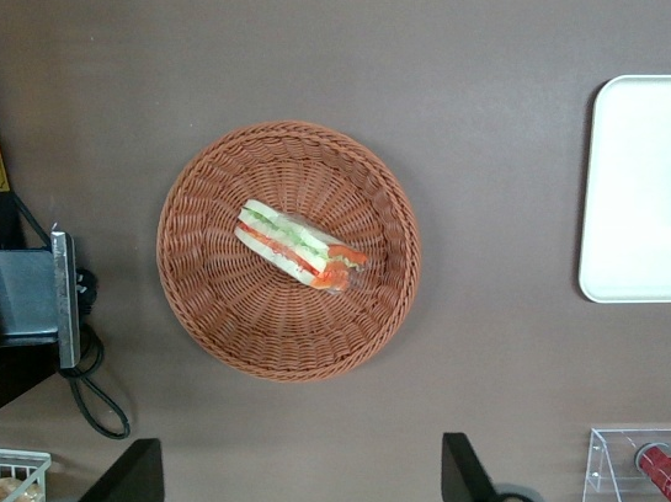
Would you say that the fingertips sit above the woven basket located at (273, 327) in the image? No.
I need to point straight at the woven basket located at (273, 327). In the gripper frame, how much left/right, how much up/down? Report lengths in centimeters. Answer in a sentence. It's 10.4 centimeters left and 7.6 centimeters down in the gripper's frame.
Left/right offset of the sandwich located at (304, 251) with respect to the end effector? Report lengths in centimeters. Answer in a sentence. The lateral move that lines the hand up with the sandwich located at (304, 251) is 4.9 centimeters left.
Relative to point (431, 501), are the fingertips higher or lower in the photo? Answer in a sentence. The fingertips are higher in the photo.
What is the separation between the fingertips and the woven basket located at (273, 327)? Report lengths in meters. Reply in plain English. Straight-line range from the fingertips to the woven basket located at (273, 327): 0.443 meters.
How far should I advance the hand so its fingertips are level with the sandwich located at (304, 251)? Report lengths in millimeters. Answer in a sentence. The axial distance from the jaws to the sandwich located at (304, 251) is 314 millimeters.
